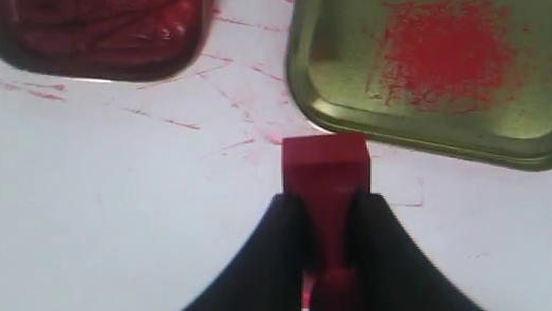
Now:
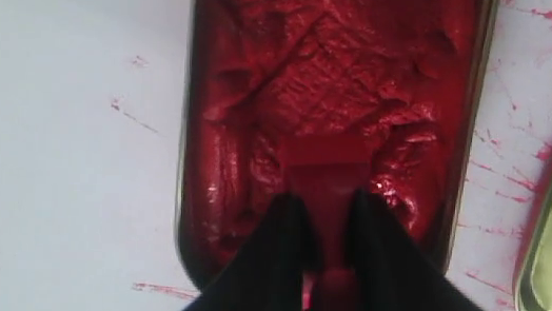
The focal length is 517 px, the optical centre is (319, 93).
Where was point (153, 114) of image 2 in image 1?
out of view
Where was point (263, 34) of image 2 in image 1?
out of view
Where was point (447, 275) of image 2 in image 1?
[236, 72]
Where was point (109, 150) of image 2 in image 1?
out of view
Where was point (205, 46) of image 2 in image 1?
out of view
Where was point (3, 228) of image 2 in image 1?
out of view
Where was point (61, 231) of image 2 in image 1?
out of view
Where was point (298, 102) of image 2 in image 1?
out of view
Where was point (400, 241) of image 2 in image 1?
on the gripper
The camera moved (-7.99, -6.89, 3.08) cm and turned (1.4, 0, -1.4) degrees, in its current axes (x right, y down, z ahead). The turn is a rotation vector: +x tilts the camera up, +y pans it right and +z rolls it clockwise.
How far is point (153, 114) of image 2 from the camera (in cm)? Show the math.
Match in image 1: out of view, so can't triangulate
Estimated depth ≈ 16.9 cm
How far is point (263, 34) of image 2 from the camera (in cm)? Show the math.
Match in image 1: out of view, so can't triangulate
Estimated depth ≈ 15.6 cm
